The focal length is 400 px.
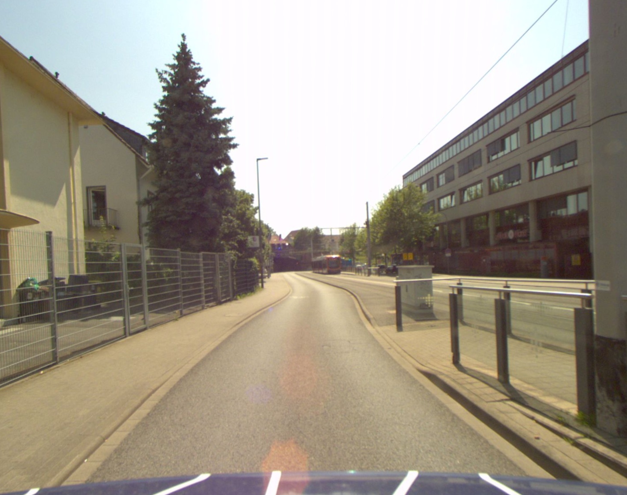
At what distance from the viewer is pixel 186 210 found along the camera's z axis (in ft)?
58.1

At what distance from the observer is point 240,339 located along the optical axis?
30.4ft

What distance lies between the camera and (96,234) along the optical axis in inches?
812

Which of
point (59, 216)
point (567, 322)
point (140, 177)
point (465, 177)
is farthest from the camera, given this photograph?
point (465, 177)

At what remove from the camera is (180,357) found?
731cm

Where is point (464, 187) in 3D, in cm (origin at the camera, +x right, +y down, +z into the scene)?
(1875, -743, 5335)

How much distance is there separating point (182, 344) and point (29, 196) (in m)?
7.36

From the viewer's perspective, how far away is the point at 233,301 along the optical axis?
17.9 metres

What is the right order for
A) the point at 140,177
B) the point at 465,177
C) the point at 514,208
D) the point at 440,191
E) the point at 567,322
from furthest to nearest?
the point at 440,191
the point at 465,177
the point at 514,208
the point at 140,177
the point at 567,322

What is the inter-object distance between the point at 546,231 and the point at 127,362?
41197 millimetres

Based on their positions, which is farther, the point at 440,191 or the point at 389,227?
the point at 440,191

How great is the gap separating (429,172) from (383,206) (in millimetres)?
11661

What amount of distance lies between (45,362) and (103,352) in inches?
38.9

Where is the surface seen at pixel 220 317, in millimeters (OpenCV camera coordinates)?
(-3089, 2320, 12935)

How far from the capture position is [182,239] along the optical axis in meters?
18.3

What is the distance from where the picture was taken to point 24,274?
10916mm

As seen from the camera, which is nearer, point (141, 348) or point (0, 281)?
point (141, 348)

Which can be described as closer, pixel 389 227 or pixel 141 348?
pixel 141 348

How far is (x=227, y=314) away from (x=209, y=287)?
443 centimetres

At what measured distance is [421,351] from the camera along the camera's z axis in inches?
310

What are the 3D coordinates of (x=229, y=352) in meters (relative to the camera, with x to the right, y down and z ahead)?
(-1.71, 2.10, 7.84)

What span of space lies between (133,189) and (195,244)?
604 cm

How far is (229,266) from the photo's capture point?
17.7 metres
